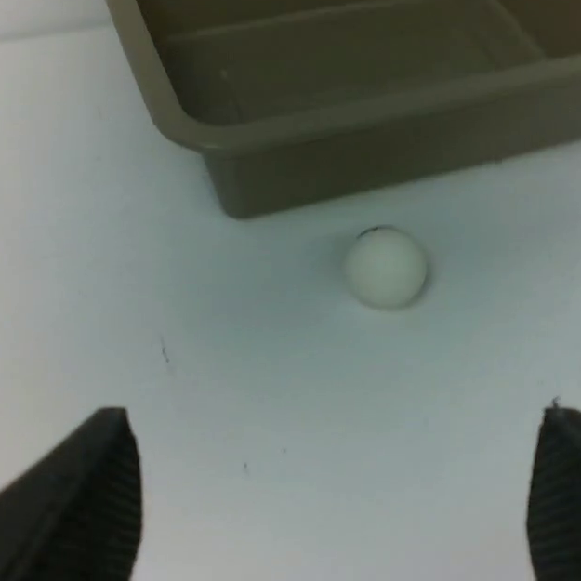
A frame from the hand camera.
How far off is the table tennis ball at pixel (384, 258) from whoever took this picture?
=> 40.3 centimeters
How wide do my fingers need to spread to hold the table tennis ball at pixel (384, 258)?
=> 4.0 centimeters
